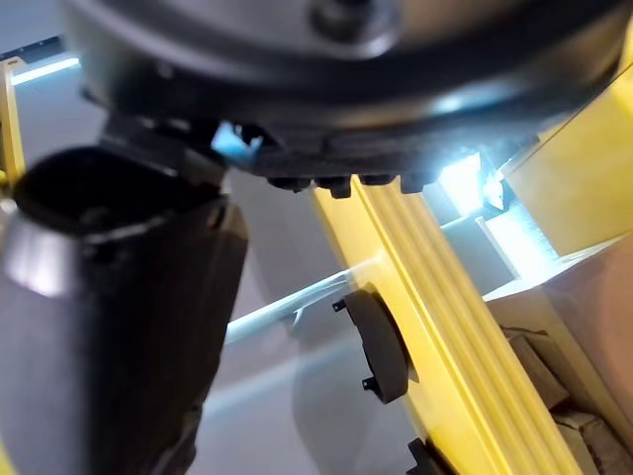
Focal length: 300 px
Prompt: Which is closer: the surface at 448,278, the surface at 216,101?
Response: the surface at 216,101

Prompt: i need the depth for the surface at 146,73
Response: 1.7 inches

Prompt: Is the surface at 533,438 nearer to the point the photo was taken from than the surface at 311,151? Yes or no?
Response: no

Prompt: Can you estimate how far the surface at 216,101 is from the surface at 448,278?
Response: 7.5 inches

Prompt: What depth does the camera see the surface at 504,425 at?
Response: 7.1 inches

